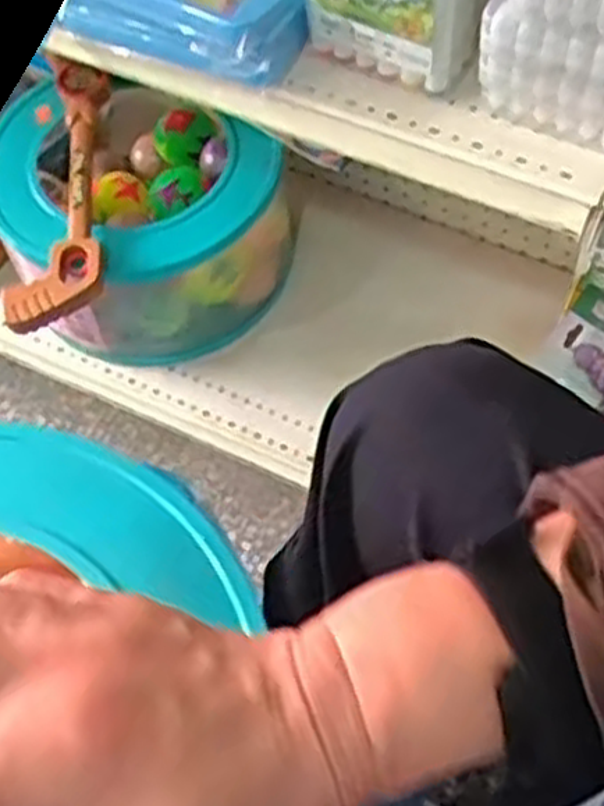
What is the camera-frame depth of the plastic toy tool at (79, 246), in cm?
102.3
